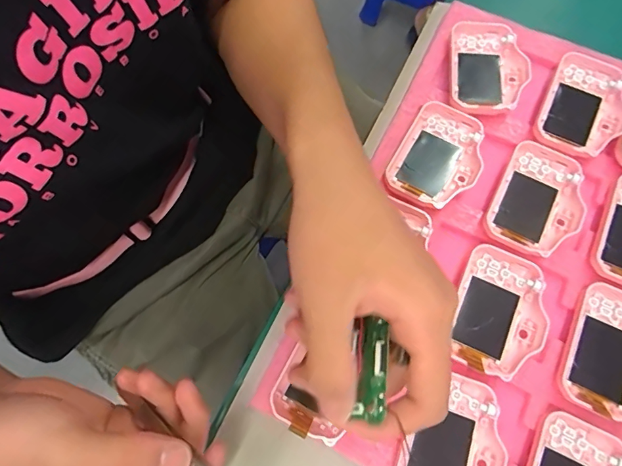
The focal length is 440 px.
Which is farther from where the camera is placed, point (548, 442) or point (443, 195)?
point (443, 195)

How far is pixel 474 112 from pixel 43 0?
28.8 centimetres

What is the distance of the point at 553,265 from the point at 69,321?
451 mm

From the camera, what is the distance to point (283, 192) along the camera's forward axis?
0.53m

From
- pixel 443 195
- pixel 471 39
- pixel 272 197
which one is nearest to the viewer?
pixel 443 195

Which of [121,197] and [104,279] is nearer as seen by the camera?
[121,197]

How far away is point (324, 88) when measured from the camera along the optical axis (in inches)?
11.37

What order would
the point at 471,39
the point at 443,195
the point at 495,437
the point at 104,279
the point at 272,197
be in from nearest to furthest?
the point at 495,437 → the point at 443,195 → the point at 471,39 → the point at 104,279 → the point at 272,197

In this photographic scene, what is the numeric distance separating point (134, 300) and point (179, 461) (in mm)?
236

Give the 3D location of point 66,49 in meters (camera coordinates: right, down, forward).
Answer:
(-0.131, -0.099, 0.238)

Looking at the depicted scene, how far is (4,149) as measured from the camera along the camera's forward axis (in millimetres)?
229

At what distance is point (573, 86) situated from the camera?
0.36 metres

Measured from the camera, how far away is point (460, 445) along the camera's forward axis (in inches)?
11.54

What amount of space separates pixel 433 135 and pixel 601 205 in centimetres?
13.8

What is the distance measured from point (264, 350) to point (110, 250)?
0.681ft

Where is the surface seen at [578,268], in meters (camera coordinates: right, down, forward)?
(0.190, 0.025, 0.314)

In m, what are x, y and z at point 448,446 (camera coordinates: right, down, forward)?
(0.092, 0.144, 0.297)

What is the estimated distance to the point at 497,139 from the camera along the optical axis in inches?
13.95

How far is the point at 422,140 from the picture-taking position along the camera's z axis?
35.2 cm

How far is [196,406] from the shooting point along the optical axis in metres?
0.27

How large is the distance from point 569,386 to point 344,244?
193mm

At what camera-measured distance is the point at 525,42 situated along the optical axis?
0.38m
